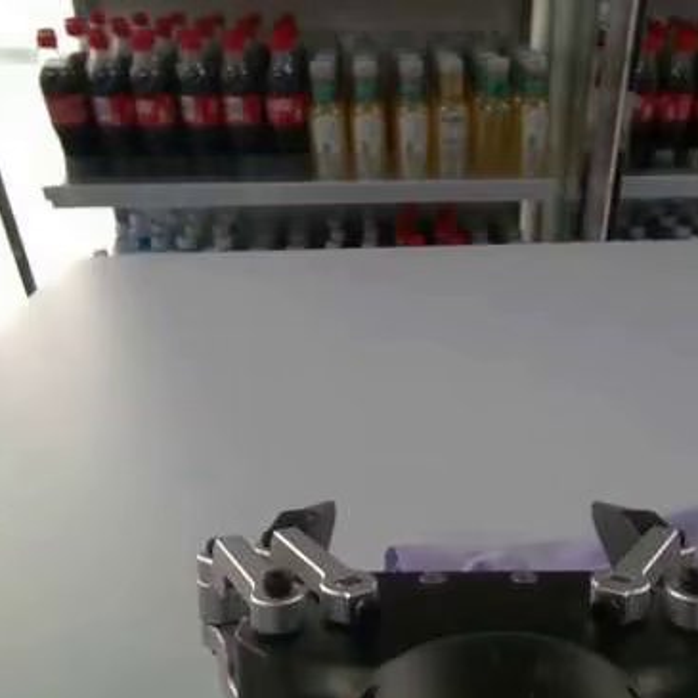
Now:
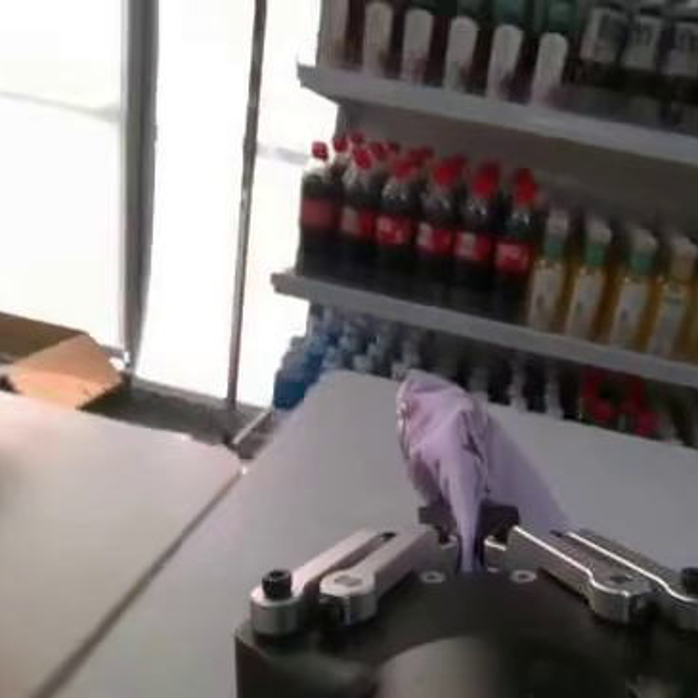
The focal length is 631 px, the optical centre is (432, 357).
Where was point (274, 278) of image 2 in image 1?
[48, 192]
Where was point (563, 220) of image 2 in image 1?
[326, 61]
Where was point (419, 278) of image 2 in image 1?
[200, 156]
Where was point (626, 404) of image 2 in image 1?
[439, 233]
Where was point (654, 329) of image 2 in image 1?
[442, 152]
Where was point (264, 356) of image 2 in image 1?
hidden
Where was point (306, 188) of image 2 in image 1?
[46, 85]
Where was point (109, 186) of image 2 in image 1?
out of view
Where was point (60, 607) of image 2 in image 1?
out of view
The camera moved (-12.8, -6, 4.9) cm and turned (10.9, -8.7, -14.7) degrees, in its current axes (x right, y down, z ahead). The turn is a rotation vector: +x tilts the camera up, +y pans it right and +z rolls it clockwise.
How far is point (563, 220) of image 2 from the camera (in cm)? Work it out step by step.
In image 1: (326, 61)
Lens distortion: small
Without the rotation = (326, 61) rotated by (-10.9, 8.7, 14.7) degrees = (484, 193)
Parallax in x = 484 − 563 = -79 px
Pixels from centre = 484 − 432 = 52 px
Depth = (focal length × move right − pixels from centre × move ahead) / parallax = (631 × (-12.8) − 52 × 4.9) / (-79) = (-8076.8 − 254.8) / (-79) = -8331.6 / (-79) = 105.5 cm
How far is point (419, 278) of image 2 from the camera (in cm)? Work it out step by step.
In image 1: (200, 156)
Lens distortion: small
Without the rotation = (200, 156) rotated by (-10.9, 8.7, 14.7) degrees = (349, 250)
Parallax in x = 349 − 419 = -70 px
Pixels from centre = 349 − 432 = -83 px
Depth = (focal length × move right − pixels from centre × move ahead) / parallax = (631 × (-12.8) − (-83) × 4.9) / (-70) = (-8076.8 − (-406.7)) / (-70) = -7670.1 / (-70) = 109.6 cm
